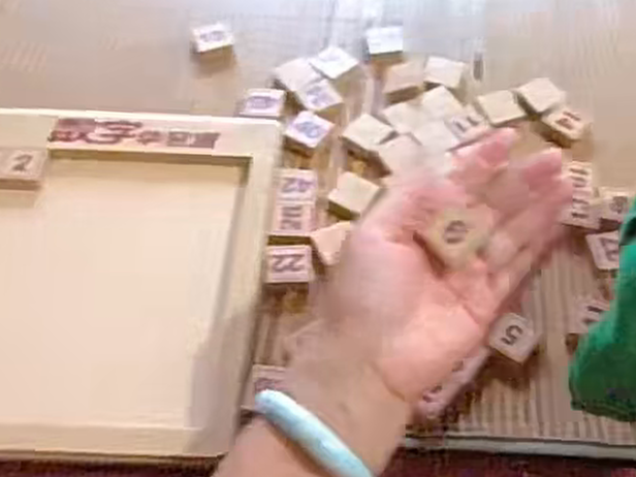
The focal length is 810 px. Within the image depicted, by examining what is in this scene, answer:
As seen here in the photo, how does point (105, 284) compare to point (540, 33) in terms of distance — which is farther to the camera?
point (540, 33)

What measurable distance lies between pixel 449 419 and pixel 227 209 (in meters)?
0.203

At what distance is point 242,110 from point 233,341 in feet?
0.632

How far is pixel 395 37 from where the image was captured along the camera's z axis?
2.086ft

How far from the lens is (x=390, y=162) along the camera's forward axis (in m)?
0.573

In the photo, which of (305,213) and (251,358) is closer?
(251,358)

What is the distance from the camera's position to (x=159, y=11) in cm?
71.2

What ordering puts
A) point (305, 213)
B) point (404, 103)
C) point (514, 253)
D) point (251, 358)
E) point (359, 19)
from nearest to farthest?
point (514, 253)
point (251, 358)
point (305, 213)
point (404, 103)
point (359, 19)

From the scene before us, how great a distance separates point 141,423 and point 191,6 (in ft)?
1.295

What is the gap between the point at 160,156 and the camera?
0.581 metres

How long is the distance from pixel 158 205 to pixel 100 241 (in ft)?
0.143

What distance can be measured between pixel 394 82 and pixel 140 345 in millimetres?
269

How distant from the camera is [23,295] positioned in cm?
52.4

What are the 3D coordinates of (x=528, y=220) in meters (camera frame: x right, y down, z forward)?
(0.116, -0.010, 0.438)

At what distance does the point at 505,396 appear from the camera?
1.550 ft

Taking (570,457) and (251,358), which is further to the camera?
(251,358)

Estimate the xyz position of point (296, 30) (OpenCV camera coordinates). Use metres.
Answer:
(-0.017, -0.170, 0.657)

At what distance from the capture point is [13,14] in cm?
69.2

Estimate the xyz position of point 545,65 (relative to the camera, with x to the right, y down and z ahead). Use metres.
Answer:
(0.186, -0.141, 0.640)

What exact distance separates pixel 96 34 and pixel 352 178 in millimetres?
278

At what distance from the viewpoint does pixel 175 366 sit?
493 mm

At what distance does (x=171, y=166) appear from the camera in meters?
0.579

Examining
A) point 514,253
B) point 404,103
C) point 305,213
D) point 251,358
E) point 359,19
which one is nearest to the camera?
point 514,253
